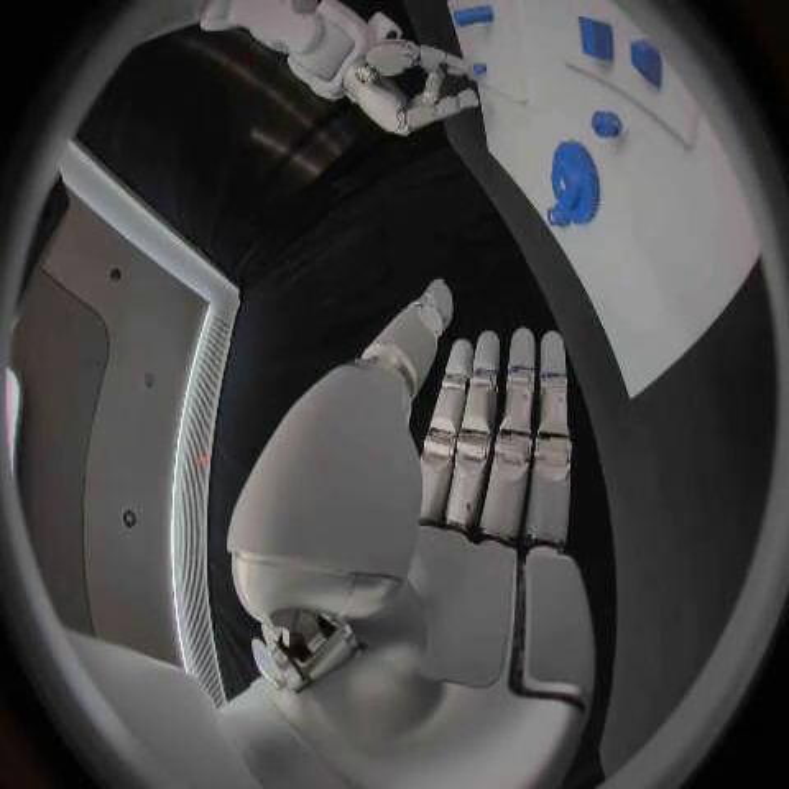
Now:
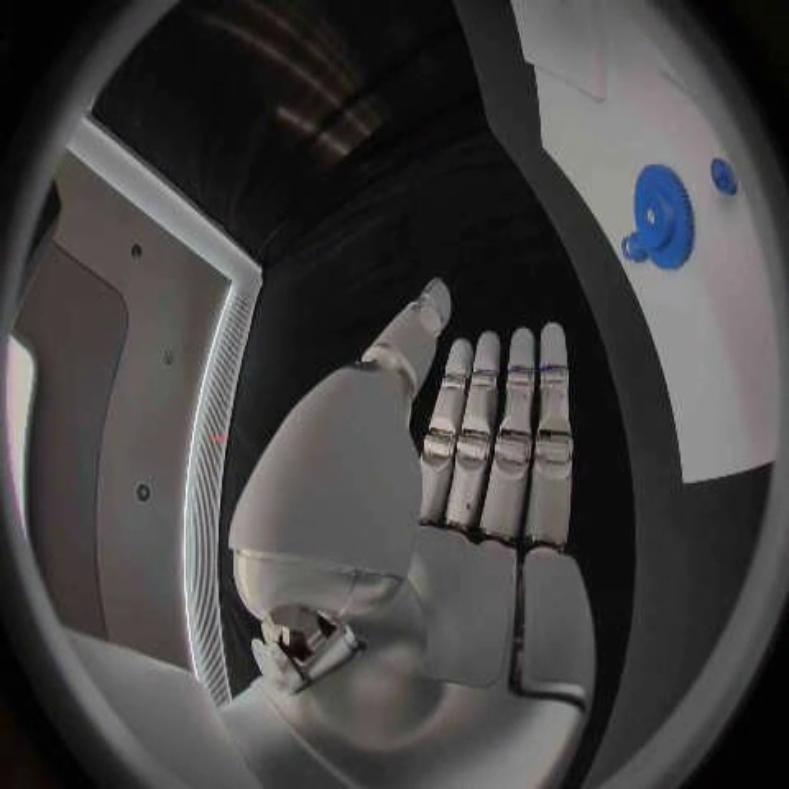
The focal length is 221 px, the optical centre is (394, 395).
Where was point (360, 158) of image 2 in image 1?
[332, 177]
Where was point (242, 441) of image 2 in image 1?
[226, 459]
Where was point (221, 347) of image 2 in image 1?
[201, 368]
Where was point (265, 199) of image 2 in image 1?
[241, 220]
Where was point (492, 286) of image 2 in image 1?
[459, 287]
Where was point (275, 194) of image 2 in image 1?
[251, 215]
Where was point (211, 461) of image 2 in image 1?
[196, 479]
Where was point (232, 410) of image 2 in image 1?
[214, 430]
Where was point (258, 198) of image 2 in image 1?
[235, 219]
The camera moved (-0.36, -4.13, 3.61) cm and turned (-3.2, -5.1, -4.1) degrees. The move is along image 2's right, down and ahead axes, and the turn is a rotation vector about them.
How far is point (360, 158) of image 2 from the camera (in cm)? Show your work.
Match in image 1: (332, 177)
Lens distortion: too large to triangulate
Depth ≈ 100.1 cm
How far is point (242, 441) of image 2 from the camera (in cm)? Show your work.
Match in image 1: (226, 459)
Lens distortion: too large to triangulate
Depth ≈ 117.6 cm
